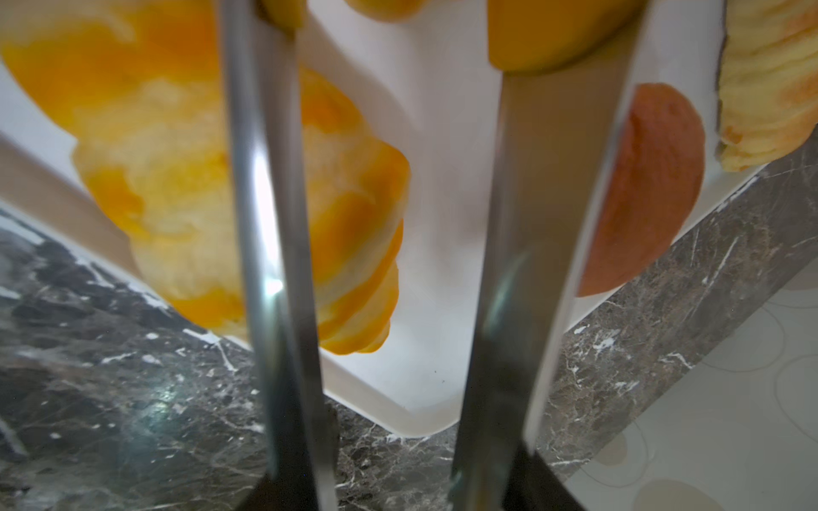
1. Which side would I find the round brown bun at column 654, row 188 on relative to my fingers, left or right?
Right
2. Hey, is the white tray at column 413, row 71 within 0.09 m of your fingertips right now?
No
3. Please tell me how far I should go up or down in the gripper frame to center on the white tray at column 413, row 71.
Up 9.7 cm
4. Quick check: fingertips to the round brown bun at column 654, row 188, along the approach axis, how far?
4.3 cm
